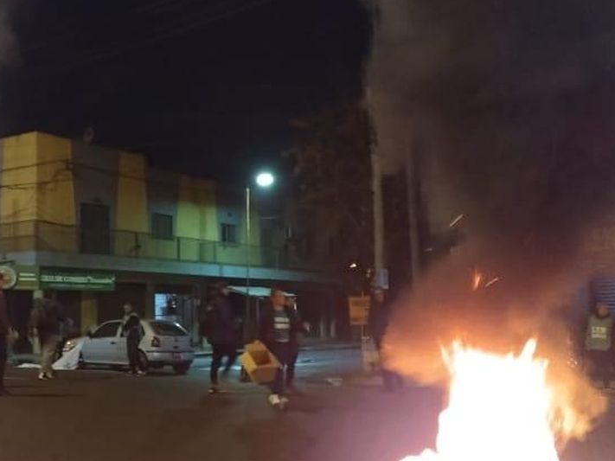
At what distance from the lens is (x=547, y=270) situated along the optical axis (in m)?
5.34

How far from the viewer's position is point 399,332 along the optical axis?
9.20 m

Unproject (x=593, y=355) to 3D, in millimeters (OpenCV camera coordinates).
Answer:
(4733, 2107, 15790)

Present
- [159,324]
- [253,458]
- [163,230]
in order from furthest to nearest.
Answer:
[163,230]
[159,324]
[253,458]

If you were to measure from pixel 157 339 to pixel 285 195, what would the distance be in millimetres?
22441

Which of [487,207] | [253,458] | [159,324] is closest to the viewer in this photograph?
[487,207]

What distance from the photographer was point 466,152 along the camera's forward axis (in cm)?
534

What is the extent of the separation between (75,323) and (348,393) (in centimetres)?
2125

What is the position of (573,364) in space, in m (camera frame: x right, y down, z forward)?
(3.61, 1.84, 12.90)

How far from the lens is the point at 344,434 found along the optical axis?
32.1 ft

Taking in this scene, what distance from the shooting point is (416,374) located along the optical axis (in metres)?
11.6

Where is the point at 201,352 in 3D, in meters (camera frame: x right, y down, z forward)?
(-3.75, 4.33, 32.25)

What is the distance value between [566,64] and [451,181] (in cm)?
89

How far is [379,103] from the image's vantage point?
5.79 metres

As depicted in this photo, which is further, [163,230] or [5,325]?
[163,230]

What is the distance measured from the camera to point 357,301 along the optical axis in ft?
67.7

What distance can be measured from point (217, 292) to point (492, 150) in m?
9.02

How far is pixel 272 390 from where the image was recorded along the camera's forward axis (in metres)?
12.4

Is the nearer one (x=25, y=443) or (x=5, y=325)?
(x=25, y=443)

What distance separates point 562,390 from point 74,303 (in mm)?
29585

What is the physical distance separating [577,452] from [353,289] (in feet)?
104

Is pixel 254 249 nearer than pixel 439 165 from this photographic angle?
No

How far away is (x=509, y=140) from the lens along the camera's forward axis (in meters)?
5.12
